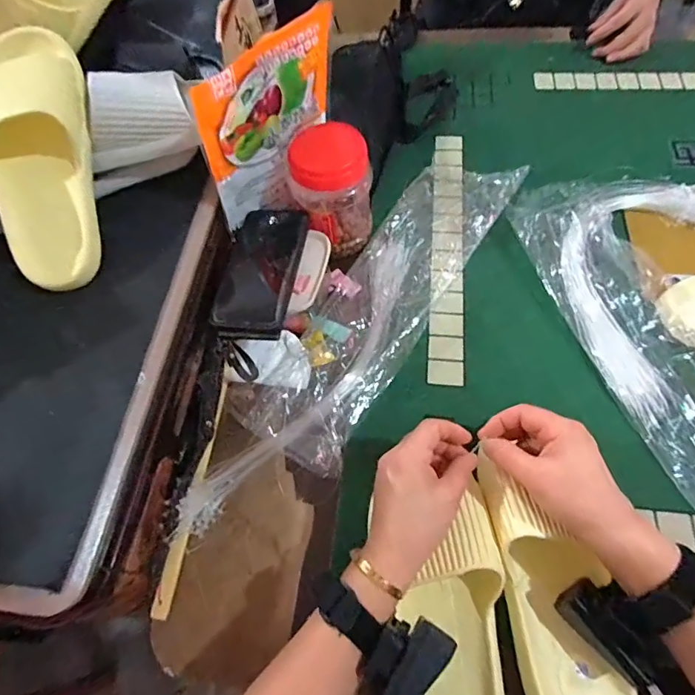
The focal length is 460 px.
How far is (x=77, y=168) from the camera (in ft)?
1.463

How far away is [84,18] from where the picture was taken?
49.3cm

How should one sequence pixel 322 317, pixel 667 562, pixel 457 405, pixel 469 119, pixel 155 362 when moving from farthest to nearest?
pixel 469 119
pixel 322 317
pixel 457 405
pixel 155 362
pixel 667 562

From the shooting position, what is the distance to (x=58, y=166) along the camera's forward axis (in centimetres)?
43.7

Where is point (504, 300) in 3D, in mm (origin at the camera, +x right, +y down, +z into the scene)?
(184, -55, 543)

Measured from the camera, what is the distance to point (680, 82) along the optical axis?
70.6 cm

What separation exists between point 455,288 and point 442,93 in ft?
1.165

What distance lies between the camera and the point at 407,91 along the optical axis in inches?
27.18

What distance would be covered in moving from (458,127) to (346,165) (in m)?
0.286

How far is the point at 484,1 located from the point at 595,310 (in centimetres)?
74.8

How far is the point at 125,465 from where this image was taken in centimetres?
38.2

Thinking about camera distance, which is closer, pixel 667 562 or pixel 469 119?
pixel 667 562

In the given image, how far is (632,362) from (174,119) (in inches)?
20.97

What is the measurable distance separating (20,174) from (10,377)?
0.185m

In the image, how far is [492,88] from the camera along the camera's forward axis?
28.55 inches

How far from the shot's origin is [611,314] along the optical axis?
49.9 cm

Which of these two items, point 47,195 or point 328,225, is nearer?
point 47,195

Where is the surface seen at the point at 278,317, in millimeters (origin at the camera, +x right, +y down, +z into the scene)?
(-69, -30, 458)

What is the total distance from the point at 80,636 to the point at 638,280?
1187 millimetres

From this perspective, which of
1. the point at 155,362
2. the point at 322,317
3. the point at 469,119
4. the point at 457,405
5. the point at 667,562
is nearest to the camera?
the point at 667,562

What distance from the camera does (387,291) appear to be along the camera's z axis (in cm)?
55.3

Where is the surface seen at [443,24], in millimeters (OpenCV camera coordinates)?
(206, -696, 1005)

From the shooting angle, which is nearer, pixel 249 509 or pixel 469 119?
pixel 249 509
